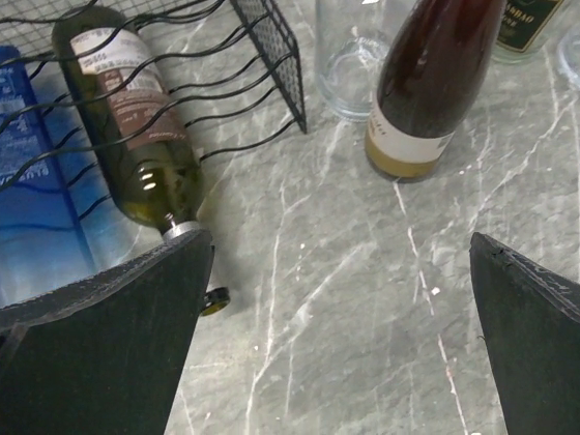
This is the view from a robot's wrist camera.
Q1. If the photo is rotated 90 degrees clockwise, which ends up farther right: the dark brown bottle at (432,73) or the blue bottle at (7,161)?
A1. The dark brown bottle

Q2. If the dark brown bottle at (432,73) rolls and bumps the wine bottle at (132,135), does the wine bottle at (132,135) get pushed left or right as the camera sees it?
A2. Left

Q3. On a centred gripper, which side is a bumper pad against the blue bottle at (7,161) least needed, left or right?
A3. Right

Q4. The arm sets a ruler down so it separates the wine bottle at (132,135) from the dark brown bottle at (432,73). Which side of the ruler is the dark brown bottle at (432,73) on in the image, left or right?
A4. Right

Q5. Rotate this image 180 degrees: would the blue bottle at (7,161) then appear higher than the dark brown bottle at (432,73)?
A5. Yes

Q6. To move the blue bottle at (7,161) farther from the frame's centre, would a left or right pan of the camera help?
A6. Right

